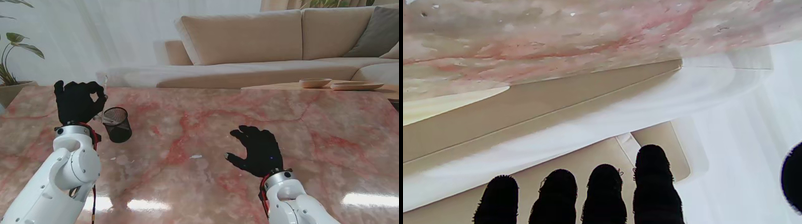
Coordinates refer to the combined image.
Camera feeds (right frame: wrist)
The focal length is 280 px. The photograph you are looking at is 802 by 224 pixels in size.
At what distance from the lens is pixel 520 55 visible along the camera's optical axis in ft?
1.191

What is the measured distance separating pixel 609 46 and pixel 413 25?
249 mm

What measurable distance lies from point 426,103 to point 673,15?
1.354 feet

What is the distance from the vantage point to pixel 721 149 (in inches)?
23.76

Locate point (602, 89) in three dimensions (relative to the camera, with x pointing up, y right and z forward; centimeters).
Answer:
(4.5, 0.0, 55.5)

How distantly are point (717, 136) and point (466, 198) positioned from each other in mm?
506

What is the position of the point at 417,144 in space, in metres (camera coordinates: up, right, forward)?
(-0.054, -0.304, 0.452)

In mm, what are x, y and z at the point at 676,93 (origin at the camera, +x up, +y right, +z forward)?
(40, 160, 600)

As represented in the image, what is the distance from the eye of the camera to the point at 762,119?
2.192 ft

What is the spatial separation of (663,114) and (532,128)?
0.264 meters

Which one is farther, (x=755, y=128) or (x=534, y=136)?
(x=755, y=128)

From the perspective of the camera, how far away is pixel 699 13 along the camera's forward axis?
35.2 cm

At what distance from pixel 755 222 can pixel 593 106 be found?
0.419 metres

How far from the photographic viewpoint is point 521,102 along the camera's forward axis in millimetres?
509

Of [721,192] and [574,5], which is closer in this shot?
[574,5]

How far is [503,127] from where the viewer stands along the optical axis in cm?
48.9

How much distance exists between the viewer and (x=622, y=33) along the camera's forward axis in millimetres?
363

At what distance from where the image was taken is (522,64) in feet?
1.329

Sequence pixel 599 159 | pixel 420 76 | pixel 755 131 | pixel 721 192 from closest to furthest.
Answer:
1. pixel 420 76
2. pixel 599 159
3. pixel 721 192
4. pixel 755 131

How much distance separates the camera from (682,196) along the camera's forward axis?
0.547m

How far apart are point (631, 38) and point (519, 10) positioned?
0.189 meters

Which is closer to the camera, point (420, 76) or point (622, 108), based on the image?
point (420, 76)

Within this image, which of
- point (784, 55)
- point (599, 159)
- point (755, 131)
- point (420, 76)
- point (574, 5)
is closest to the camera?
point (574, 5)
